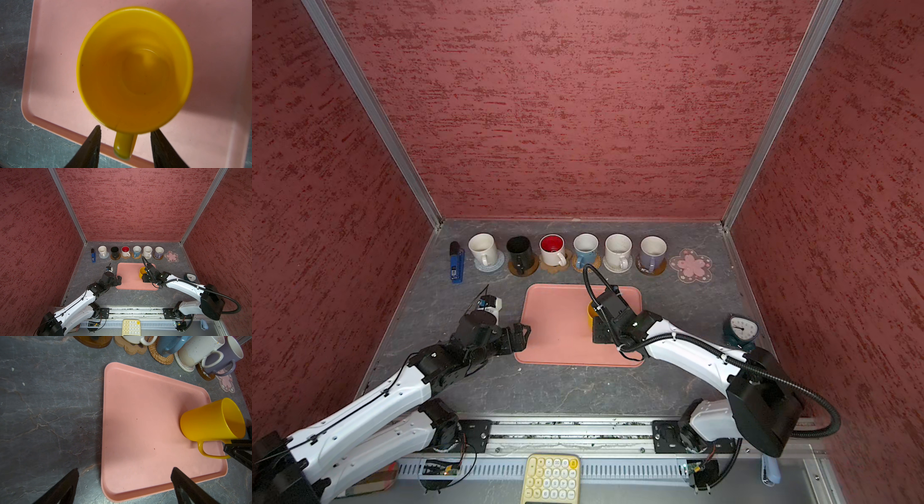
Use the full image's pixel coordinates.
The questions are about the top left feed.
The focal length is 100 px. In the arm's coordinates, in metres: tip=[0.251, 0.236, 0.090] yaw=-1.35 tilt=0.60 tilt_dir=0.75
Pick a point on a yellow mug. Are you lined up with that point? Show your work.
Yellow mug: pixel (134, 68)
Going straight down, the gripper lands at: (123, 131)
Gap right in the picture ≈ -0.005 m (as if seen from straight overhead; perspective puts the point's pixel right of the landing spot)
Gap up in the picture ≈ 0.057 m
Picture right, in the arm's axes = (cos(yaw), sin(yaw)) = (cos(-1.35), sin(-1.35)) = (0.219, -0.976)
Picture up, in the arm's axes = (-sin(yaw), cos(yaw)) = (0.976, 0.219)
Move = gap right × picture right + gap up × picture up = -0.005 × (0.219, -0.976) + 0.057 × (0.976, 0.219) = (0.055, 0.017) m
Target = tip + move = (0.251, 0.236) + (0.055, 0.017) = (0.306, 0.253) m
Distance to move = √(0.055² + 0.017²) = 0.058 m
Lined up (within 0.02 m)? 0.058 ≥ 0.02, so no
